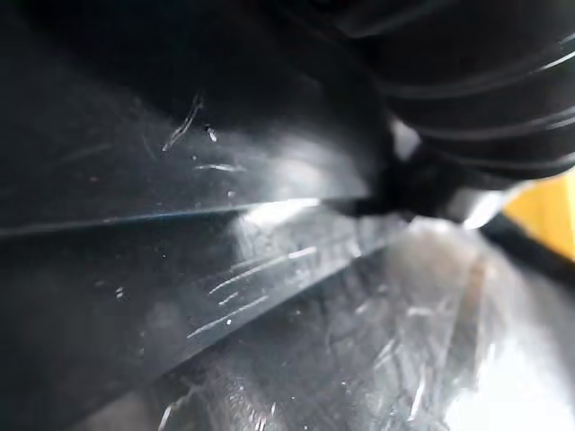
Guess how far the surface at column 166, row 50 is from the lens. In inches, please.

2.8 inches

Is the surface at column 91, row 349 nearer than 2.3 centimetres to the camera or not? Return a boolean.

False

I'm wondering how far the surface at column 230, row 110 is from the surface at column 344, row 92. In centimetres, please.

4.0 centimetres

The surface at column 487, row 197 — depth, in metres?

0.107 metres

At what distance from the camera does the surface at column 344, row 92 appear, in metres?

0.095 metres

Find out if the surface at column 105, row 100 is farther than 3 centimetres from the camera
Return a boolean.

True

